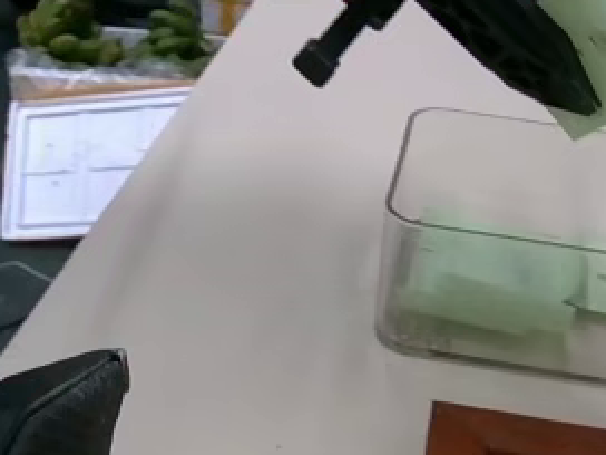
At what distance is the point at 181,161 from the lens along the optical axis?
0.446 m

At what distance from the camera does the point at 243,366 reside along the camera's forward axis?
31.5cm

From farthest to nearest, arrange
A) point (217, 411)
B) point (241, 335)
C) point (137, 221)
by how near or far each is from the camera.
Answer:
point (137, 221)
point (241, 335)
point (217, 411)

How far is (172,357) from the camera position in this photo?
1.047 feet

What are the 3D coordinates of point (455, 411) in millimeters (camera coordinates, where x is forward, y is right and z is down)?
(292, 52, 62)

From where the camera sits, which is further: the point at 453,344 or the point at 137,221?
the point at 137,221

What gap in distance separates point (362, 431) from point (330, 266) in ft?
0.311

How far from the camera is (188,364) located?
0.316 metres

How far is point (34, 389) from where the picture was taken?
8.2 cm

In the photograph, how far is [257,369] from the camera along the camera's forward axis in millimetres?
314

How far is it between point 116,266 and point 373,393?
0.128 metres

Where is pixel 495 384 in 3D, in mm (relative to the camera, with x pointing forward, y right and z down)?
(306, 68, 56)

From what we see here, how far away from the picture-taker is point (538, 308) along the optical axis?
0.335 m

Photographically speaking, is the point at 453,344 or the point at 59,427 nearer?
the point at 59,427

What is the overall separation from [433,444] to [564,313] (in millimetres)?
89

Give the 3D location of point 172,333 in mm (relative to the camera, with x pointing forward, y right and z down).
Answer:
(331, -49, 40)

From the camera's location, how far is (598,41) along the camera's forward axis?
0.927ft

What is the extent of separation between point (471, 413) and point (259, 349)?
81 mm

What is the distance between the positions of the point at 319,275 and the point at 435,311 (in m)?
0.052

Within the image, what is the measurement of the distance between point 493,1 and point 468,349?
0.405ft

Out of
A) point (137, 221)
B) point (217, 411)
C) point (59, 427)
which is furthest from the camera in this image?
point (137, 221)

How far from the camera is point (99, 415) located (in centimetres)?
9.0
